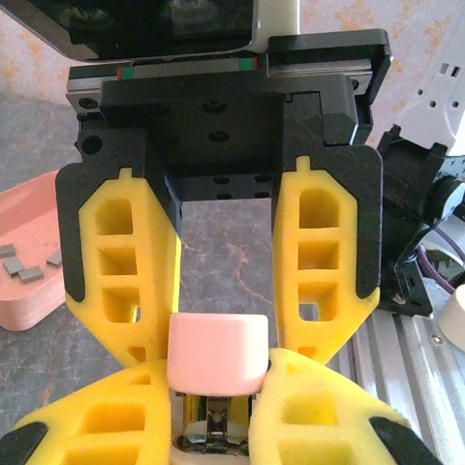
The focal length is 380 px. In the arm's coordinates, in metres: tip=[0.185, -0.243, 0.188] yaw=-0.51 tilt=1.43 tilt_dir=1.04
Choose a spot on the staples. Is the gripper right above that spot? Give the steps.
Staples: at (7, 264)
Going straight down, the gripper lands at: (217, 374)
Error right in the picture ≈ -0.173 m
Error up in the picture ≈ 0.213 m
Picture right, in the arm's axes = (cos(yaw), sin(yaw)) = (cos(-0.51), sin(-0.51)) = (0.873, -0.488)
Picture up, in the arm's axes = (-sin(yaw), cos(yaw)) = (0.488, 0.873)
Move = error right · picture right + error up · picture up = -0.173 · (0.873, -0.488) + 0.213 · (0.488, 0.873) = (-0.047, 0.270) m
Goal = tip + move = (0.185, -0.243) + (-0.047, 0.270) = (0.138, 0.027) m
Distance to move = √((-0.047)² + 0.270²) = 0.274 m
Lined up (within 0.02 m)? 0.274 ≥ 0.02, so no
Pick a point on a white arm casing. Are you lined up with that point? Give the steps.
White arm casing: at (459, 58)
Going straight down, the gripper lands at: (217, 374)
Error right in the picture ≈ 0.197 m
Error up in the picture ≈ 0.290 m
Picture right, in the arm's axes = (cos(yaw), sin(yaw)) = (cos(-0.51), sin(-0.51)) = (0.873, -0.488)
Picture up, in the arm's axes = (-sin(yaw), cos(yaw)) = (0.488, 0.873)
Move = error right · picture right + error up · picture up = 0.197 · (0.873, -0.488) + 0.290 · (0.488, 0.873) = (0.314, 0.157) m
Goal = tip + move = (0.185, -0.243) + (0.314, 0.157) = (0.499, -0.086) m
Distance to move = √(0.314² + 0.157²) = 0.351 m
Lined up (within 0.02 m)? 0.351 ≥ 0.02, so no
